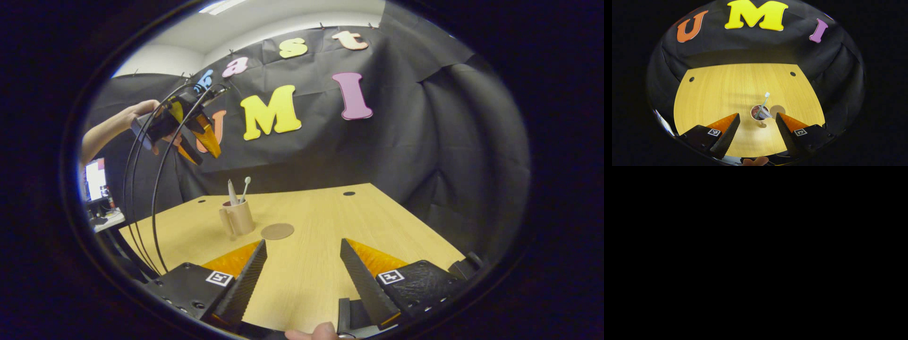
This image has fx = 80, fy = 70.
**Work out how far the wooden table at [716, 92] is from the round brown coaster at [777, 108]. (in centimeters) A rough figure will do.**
Straight line: 38 centimetres.

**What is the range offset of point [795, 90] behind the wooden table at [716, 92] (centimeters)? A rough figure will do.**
10 centimetres, approximately.

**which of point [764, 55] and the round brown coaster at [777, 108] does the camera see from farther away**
Point [764, 55] is deeper.

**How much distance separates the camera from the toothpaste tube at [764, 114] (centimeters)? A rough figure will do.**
Approximately 23 centimetres.

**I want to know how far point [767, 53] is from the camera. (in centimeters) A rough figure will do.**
It's 50 centimetres away.

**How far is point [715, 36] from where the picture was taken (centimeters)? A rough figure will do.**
Its depth is about 30 centimetres.

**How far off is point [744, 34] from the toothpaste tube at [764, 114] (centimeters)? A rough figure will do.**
That's roughly 49 centimetres.

